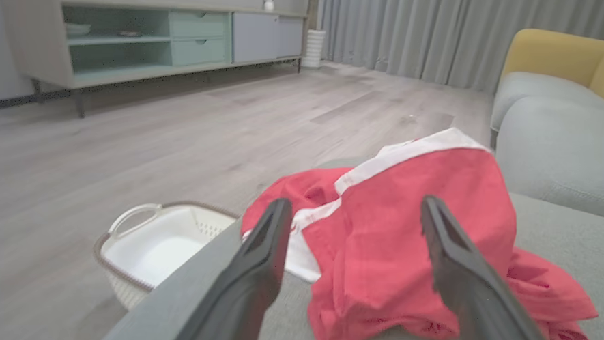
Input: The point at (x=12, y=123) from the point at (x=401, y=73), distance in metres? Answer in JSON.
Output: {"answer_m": 3.36}
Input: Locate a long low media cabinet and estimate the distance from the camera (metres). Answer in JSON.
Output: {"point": [121, 35], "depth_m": 1.79}
